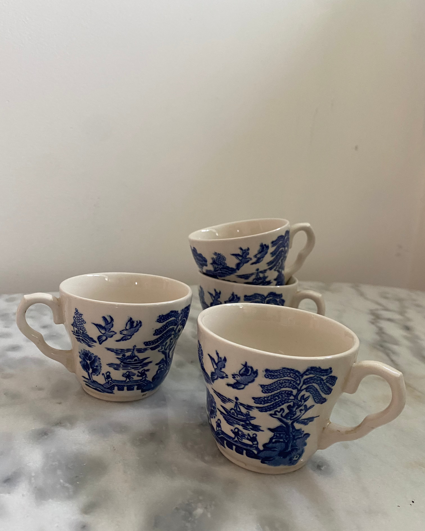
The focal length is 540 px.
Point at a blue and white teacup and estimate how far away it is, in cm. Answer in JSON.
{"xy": [282, 384], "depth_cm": 27.2}
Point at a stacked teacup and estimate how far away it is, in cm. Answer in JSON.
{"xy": [251, 263], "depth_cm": 41.0}
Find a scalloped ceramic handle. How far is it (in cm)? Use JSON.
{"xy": [373, 418], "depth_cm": 28.6}
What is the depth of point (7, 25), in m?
0.509
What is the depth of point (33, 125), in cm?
53.6
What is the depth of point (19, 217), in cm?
55.6
